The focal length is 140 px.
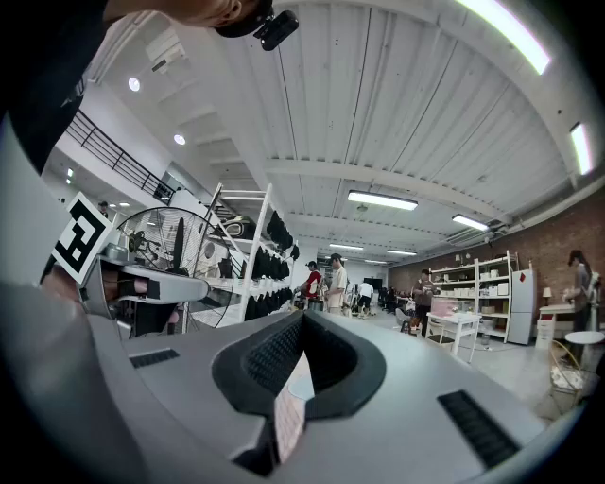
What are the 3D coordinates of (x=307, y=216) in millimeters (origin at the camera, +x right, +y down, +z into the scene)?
(70, -646, 3999)

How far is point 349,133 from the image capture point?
1.52 m

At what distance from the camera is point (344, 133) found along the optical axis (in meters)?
1.53

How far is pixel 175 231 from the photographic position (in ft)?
1.92

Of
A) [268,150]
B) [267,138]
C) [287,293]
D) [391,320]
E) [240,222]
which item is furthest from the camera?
[391,320]

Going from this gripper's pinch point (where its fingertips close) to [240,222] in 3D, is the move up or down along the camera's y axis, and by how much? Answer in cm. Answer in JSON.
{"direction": "up", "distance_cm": 20.1}

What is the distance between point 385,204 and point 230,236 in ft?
7.61

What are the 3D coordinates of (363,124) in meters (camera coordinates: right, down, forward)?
(0.692, -1.361, 1.350)

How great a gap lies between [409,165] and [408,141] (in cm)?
45.7

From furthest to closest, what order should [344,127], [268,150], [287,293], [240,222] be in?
[287,293], [268,150], [344,127], [240,222]

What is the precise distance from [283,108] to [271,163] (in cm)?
90.6

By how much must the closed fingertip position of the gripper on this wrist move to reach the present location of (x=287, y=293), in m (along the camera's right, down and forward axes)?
(-0.309, 0.946, 2.371)

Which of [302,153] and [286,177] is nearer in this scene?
[302,153]

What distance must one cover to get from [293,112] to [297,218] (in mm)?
2829

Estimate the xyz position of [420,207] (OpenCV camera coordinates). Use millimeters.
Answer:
(2540, -690, 2605)

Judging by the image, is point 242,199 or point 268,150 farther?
point 268,150

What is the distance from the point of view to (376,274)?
5.66 meters

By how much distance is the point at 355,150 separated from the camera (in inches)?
69.08

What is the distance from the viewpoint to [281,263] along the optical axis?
195.5cm

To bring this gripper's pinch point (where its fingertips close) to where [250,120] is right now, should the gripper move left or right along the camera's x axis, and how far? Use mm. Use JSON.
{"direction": "left", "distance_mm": 690}

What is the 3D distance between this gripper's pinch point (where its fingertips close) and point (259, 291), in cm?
133.0

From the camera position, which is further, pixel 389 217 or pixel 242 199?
pixel 389 217

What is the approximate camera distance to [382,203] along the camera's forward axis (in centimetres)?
217.0

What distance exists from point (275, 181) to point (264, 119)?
4.272ft

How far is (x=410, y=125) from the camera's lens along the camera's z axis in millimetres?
1162

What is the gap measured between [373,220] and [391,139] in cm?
250.6

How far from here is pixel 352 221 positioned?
389.7 centimetres
